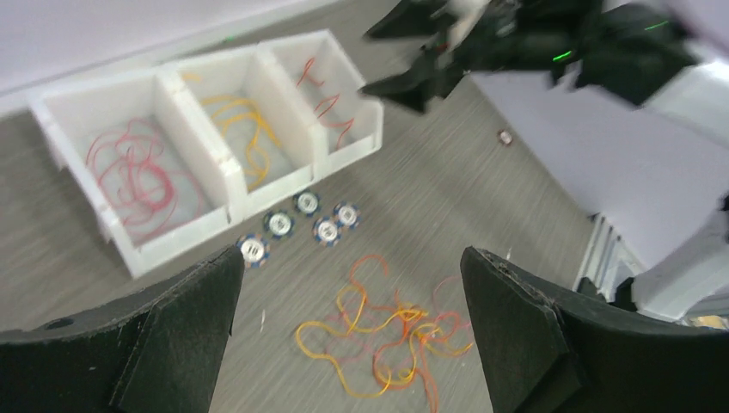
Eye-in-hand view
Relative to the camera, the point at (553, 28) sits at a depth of 326 millimeters.
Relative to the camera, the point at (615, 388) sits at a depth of 63 millimeters.
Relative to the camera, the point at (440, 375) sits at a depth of 503 millimeters.
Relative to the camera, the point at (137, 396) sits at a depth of 76 millimeters.
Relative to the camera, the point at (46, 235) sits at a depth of 351 millimeters.
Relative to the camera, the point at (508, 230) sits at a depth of 687 millimeters.
